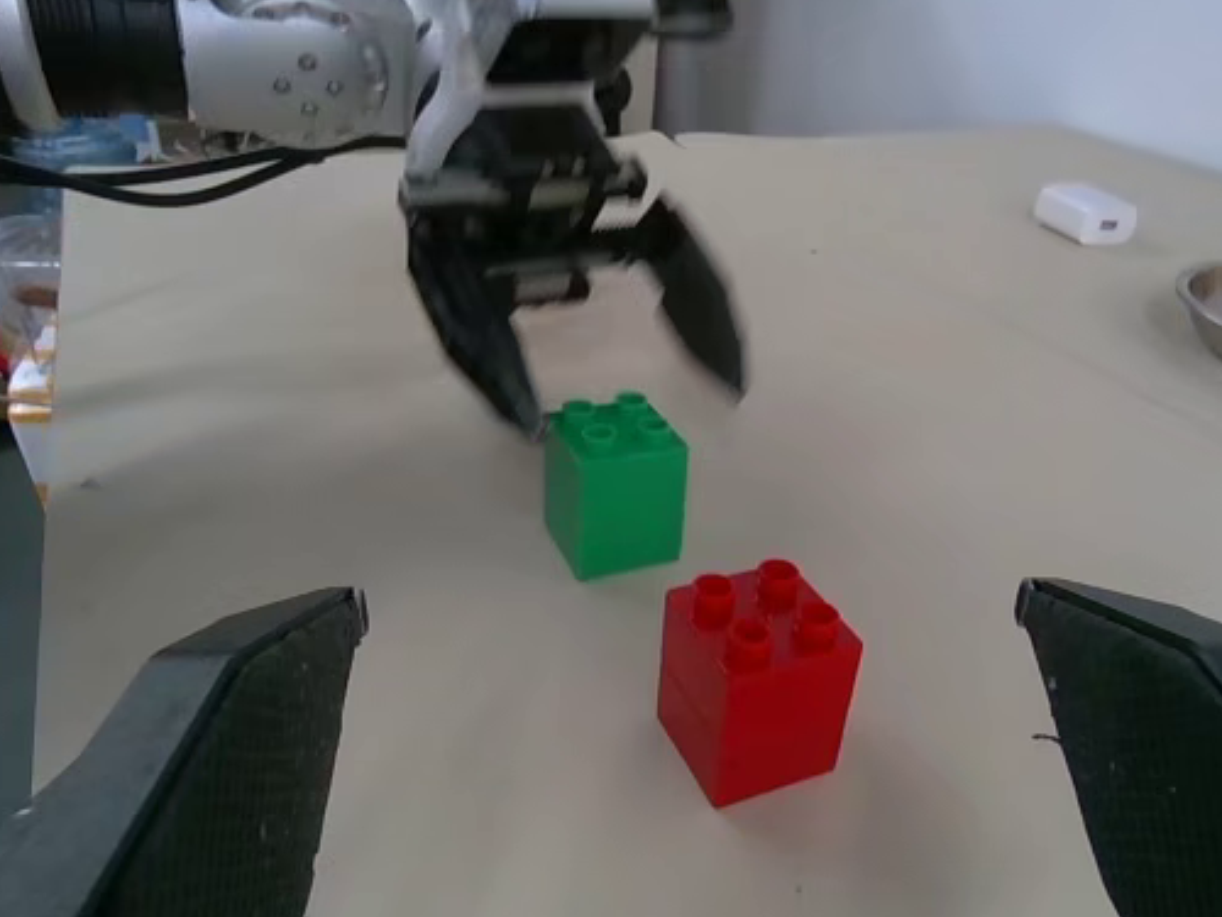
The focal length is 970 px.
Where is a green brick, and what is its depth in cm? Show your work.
Position in the image: (614, 460)
Edges: (617, 399), (617, 573)
Span in the image = 573 − 399 = 174 px
Physical span ≈ 4.9 cm
Distance from the camera = focal length × physical span / span in the image = 970 × 4.9 / 174 = 27.3 cm
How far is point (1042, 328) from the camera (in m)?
0.45
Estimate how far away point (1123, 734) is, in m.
0.08
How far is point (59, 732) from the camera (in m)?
0.21
